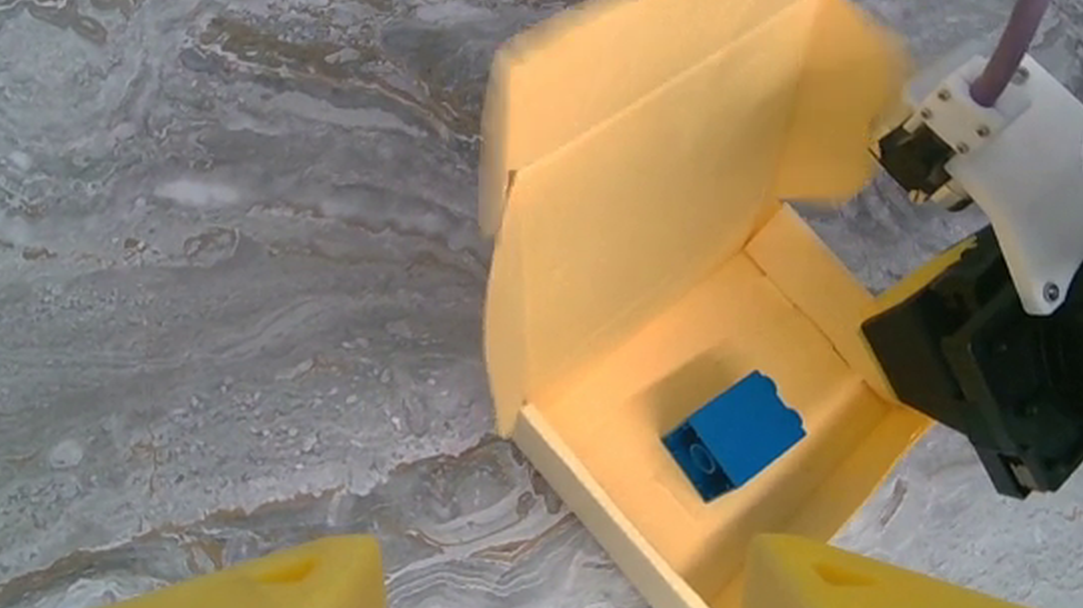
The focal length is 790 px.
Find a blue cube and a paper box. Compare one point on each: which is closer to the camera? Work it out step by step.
Blue cube: at (745, 427), depth ≈ 30.5 cm
Paper box: at (717, 91), depth ≈ 24.5 cm
Compare the depths: 24.5 < 30.5
Closer to the camera: paper box
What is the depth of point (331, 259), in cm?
32.9
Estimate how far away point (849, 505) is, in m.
0.312
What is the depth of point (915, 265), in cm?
39.3
